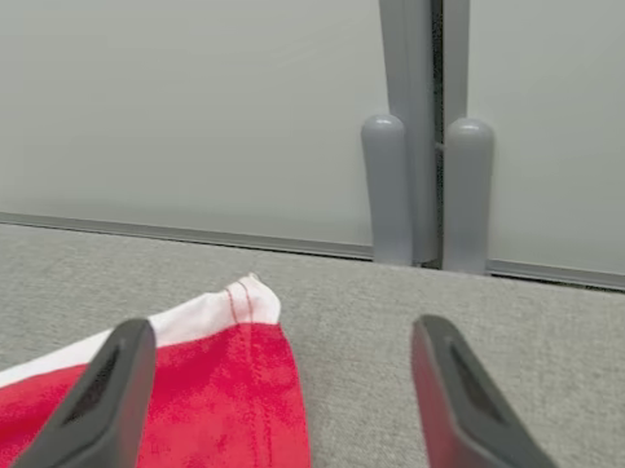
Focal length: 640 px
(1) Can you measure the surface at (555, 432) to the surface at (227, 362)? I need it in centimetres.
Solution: Somewhere around 10.4 cm.
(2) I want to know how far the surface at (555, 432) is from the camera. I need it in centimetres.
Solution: I'd estimate 20.3 cm.
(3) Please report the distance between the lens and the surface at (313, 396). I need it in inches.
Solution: Close to 8.7 in.
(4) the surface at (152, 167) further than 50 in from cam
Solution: no
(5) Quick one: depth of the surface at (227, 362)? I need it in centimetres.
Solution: 20.7 cm, roughly.
